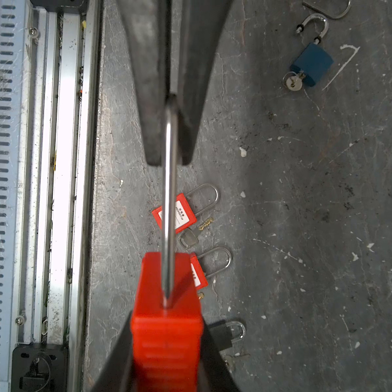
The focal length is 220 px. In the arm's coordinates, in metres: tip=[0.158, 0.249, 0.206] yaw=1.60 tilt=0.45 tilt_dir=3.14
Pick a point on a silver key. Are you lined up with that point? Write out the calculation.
Silver key: at (189, 239)
Spot straight below the gripper: (162, 322)
Gap right in the image ~ 0.038 m
Gap up in the image ~ -0.006 m (measured parallel to the ground, though from here the point appears above the landing spot)
Image right, in the arm's axes = (cos(yaw), sin(yaw)) = (cos(1.60), sin(1.60)) = (-0.029, 1.000)
Image up, in the arm's axes = (-sin(yaw), cos(yaw)) = (-1.000, -0.029)
Move = gap right * image right + gap up * image up = 0.038 * (-0.029, 1.000) + (-0.006) * (-1.000, -0.029) = (0.005, 0.038) m
New position = tip + move = (0.158, 0.249) + (0.005, 0.038) = (0.163, 0.287) m
Length of the move = sqrt(0.005**2 + 0.038**2) = 0.038 m
Lined up (within 0.02 m)? 0.038 >= 0.02, so no
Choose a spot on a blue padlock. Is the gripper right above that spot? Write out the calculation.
Blue padlock: at (311, 66)
Spot straight below the gripper: (162, 322)
Gap right in the image ~ 0.188 m
Gap up in the image ~ 0.198 m
Image right, in the arm's axes = (cos(yaw), sin(yaw)) = (cos(1.60), sin(1.60)) = (-0.029, 1.000)
Image up, in the arm's axes = (-sin(yaw), cos(yaw)) = (-1.000, -0.029)
Move = gap right * image right + gap up * image up = 0.188 * (-0.029, 1.000) + 0.198 * (-1.000, -0.029) = (-0.203, 0.182) m
New position = tip + move = (0.158, 0.249) + (-0.203, 0.182) = (-0.045, 0.431) m
Length of the move = sqrt((-0.203)**2 + 0.182**2) = 0.273 m
Lined up (within 0.02 m)? 0.273 >= 0.02, so no
